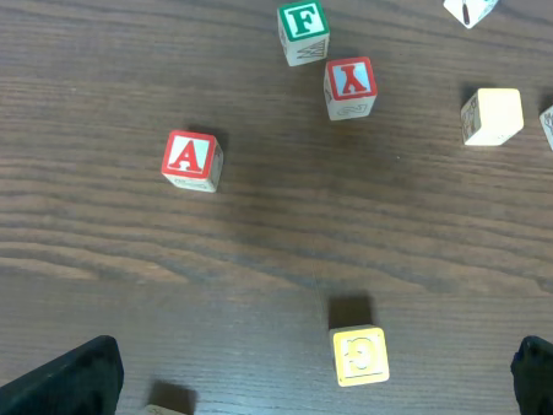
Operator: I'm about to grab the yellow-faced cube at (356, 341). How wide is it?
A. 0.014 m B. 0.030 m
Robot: B.
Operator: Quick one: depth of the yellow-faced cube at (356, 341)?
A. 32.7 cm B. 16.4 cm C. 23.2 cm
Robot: C.
